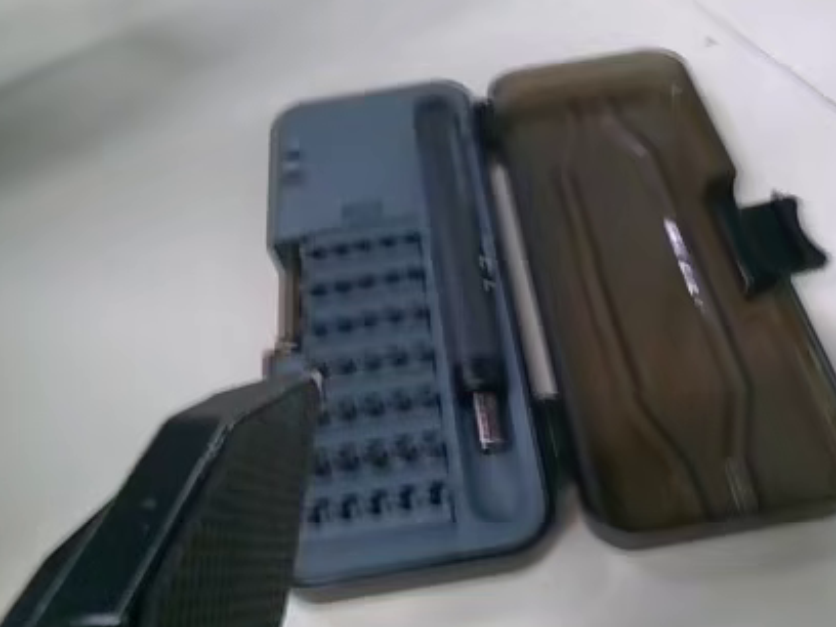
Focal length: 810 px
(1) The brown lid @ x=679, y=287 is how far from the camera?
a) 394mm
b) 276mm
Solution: b
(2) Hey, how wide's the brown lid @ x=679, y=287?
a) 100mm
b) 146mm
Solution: a
